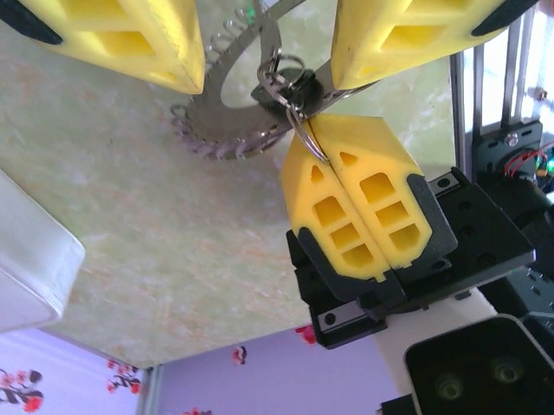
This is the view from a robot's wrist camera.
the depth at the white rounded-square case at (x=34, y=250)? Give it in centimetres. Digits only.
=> 36.4
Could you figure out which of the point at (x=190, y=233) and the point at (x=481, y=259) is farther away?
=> point at (x=190, y=233)
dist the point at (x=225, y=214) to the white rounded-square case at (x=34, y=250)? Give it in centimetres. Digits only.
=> 21.4
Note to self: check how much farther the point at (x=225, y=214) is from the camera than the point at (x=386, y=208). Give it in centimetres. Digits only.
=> 30.3
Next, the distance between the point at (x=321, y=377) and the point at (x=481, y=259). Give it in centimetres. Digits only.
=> 63.5
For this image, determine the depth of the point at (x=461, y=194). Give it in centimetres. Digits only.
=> 15.8
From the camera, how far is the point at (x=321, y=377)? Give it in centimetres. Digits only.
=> 68.1
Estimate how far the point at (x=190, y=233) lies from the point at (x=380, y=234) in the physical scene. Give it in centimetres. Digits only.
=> 35.6
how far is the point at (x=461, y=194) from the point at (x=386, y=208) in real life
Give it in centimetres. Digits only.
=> 5.6
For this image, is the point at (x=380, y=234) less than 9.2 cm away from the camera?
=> No
